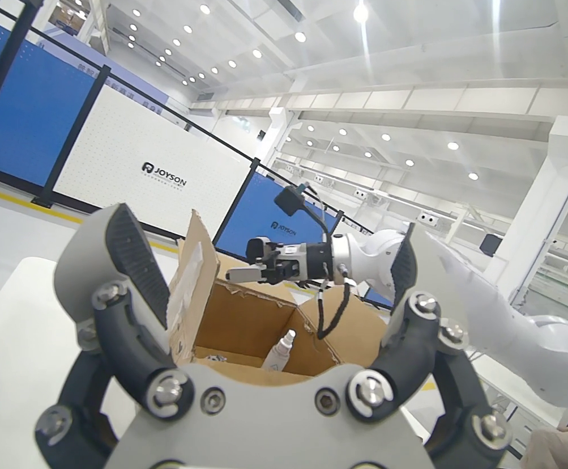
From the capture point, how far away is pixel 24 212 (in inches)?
68.06

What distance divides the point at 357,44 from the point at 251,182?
6.113 meters

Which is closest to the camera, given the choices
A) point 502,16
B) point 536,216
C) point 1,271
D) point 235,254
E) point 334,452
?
point 334,452

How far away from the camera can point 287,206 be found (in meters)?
0.376

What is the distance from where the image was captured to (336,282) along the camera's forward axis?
40.5 cm

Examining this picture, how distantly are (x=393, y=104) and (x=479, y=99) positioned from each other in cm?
190.3

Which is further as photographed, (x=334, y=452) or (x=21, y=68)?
(x=21, y=68)

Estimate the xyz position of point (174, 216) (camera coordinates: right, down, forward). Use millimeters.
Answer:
(-1056, -172, 2553)

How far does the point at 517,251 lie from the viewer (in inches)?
227.58

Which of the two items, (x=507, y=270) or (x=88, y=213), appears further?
(x=507, y=270)

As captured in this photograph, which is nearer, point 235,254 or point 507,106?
point 235,254

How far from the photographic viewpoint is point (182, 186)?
248.9 cm

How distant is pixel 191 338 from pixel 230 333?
304 mm

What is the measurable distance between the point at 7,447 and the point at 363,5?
309.88 inches

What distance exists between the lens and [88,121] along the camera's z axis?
6.288 ft

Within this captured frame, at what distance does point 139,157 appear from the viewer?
2202 mm

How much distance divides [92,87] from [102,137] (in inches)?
14.84

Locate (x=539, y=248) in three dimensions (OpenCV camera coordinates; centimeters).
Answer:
(526.4, 30.2, 551.6)

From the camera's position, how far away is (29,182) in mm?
1887

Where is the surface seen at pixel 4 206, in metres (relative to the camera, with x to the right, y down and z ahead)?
(-1.892, -0.176, 1.650)

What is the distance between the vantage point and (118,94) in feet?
6.399

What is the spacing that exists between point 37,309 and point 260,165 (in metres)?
2.533

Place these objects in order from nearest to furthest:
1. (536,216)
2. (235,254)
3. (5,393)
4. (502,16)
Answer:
(5,393), (235,254), (502,16), (536,216)
